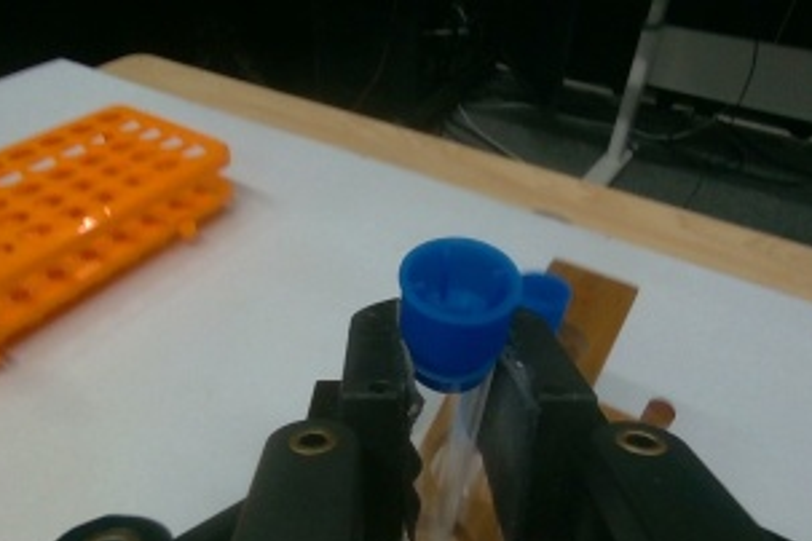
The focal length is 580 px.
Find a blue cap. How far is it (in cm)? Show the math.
Position in the image: (459, 277)
Edge pixels: (460, 239), (460, 389)
Size in pixels = 389 - 239 = 150 px
Actual size ~ 2.1 cm
Distance = focal length * actual size / size in pixels = 580 * 2.1 / 150 = 8.1 cm
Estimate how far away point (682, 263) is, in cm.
36.8
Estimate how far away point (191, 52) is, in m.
1.615
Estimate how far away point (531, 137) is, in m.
1.840
